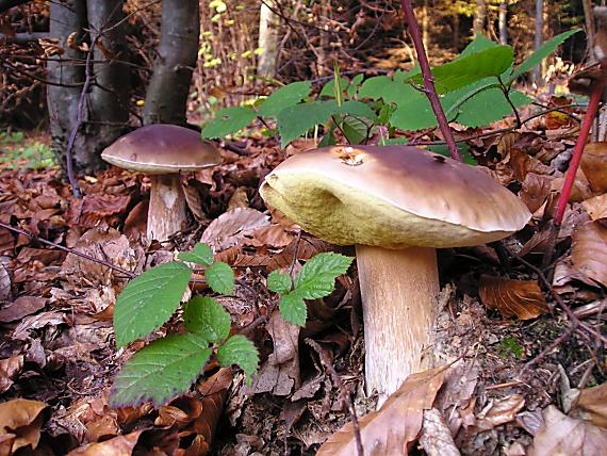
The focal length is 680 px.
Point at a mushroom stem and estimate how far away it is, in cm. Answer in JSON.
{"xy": [396, 313], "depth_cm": 35.2}
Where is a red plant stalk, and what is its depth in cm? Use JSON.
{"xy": [578, 151], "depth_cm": 34.1}
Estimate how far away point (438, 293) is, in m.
0.358
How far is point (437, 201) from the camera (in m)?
0.292
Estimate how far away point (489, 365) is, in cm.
33.5
